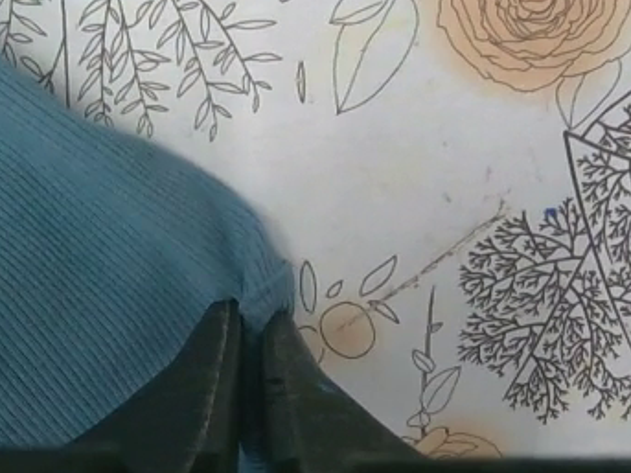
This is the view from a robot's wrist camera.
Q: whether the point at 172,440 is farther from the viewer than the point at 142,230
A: no
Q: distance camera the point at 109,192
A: ~13.7 centimeters
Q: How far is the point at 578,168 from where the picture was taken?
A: ~14.9 centimeters
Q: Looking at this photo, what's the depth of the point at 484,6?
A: ~14.2 centimeters
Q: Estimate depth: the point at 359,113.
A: ~14.5 centimeters
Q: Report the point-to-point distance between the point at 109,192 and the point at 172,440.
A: ~7.0 centimeters
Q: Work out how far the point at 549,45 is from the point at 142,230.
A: ~8.7 centimeters
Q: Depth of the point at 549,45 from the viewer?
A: ~14.4 centimeters
